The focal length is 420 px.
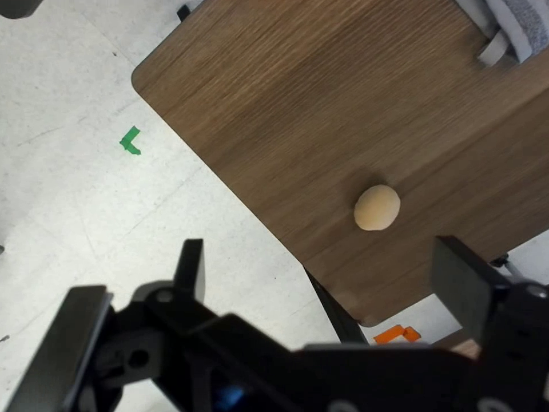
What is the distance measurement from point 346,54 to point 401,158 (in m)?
0.131

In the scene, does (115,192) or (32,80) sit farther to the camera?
(115,192)

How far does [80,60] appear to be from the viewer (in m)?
1.070

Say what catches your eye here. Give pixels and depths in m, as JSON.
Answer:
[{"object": "grey towel", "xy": [545, 26], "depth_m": 0.393}, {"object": "wood-look table", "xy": [328, 131], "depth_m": 0.457}]

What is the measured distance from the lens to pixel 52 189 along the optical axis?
1.248 meters

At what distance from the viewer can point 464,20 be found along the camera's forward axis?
40.8 centimetres

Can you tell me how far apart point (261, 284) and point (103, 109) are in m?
0.773

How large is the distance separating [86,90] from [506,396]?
4.006ft

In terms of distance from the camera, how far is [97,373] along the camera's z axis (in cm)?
9.3

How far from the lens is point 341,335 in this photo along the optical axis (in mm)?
615

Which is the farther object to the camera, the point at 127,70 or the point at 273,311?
the point at 273,311

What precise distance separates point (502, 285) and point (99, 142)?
1.218 metres

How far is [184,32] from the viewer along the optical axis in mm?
408

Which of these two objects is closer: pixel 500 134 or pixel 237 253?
pixel 500 134

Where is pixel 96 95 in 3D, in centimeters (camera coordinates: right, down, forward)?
(-48.5, -30.0, 111.6)

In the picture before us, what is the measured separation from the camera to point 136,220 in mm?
1316

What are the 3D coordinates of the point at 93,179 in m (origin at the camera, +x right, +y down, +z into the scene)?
(-0.548, -0.081, 1.239)

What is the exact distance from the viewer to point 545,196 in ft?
1.655
